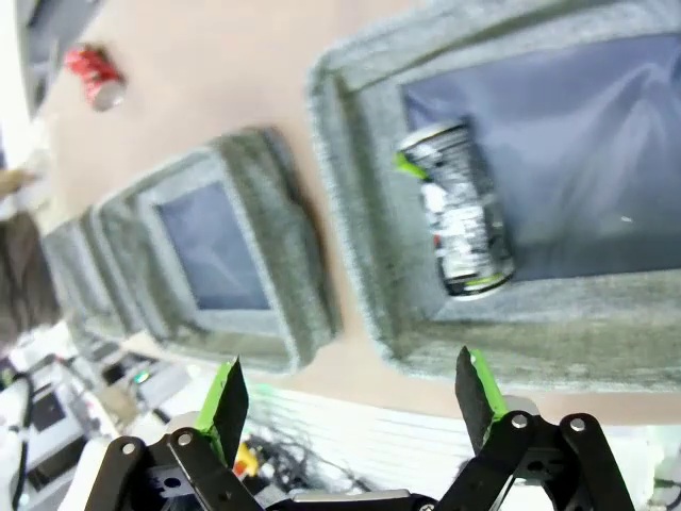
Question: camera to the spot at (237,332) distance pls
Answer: 48.6 cm

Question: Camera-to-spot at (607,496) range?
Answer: 6.3 cm

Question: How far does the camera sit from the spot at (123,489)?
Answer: 7.2 cm

